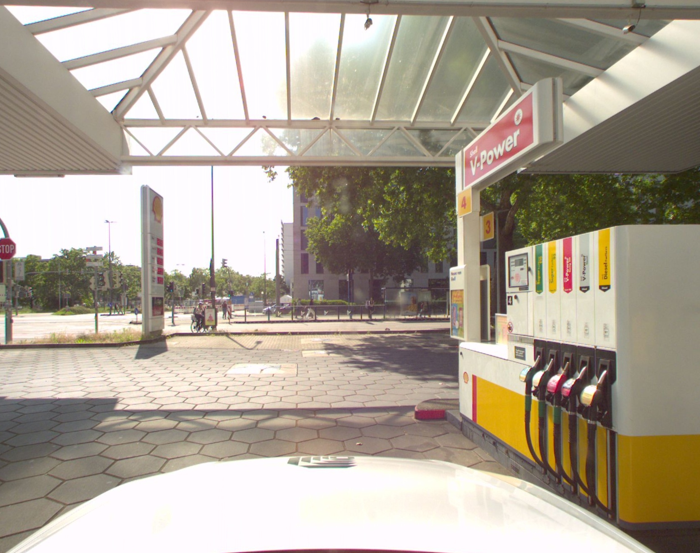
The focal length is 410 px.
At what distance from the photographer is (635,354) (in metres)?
2.54

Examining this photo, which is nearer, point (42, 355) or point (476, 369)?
point (476, 369)

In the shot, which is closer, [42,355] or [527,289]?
[527,289]

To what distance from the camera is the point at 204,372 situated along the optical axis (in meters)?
8.51

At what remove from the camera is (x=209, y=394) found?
6.48 metres

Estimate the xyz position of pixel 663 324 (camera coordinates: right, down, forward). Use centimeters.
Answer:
(184, 29, 258)

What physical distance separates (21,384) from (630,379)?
9261 millimetres

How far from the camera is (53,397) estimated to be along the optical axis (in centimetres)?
618

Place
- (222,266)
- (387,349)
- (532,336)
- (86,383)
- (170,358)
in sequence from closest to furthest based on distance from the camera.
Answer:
(532,336) < (86,383) < (170,358) < (387,349) < (222,266)

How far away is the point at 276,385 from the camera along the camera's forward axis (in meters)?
7.33

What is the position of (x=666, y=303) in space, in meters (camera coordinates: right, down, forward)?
(1.86, 0.16, 2.60)

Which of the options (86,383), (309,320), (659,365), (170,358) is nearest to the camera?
(659,365)

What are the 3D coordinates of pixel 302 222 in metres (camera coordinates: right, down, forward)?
(-8.29, -8.88, 68.32)

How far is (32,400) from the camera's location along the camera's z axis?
5.86 metres

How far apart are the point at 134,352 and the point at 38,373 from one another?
11.6ft

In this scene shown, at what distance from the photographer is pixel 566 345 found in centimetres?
288

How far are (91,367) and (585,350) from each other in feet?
32.9

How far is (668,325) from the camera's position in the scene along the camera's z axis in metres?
2.59

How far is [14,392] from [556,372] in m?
8.04

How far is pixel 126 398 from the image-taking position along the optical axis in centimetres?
599

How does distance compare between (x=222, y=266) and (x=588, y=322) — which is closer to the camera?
(x=588, y=322)

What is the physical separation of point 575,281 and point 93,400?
21.6 ft

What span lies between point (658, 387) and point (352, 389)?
199 inches
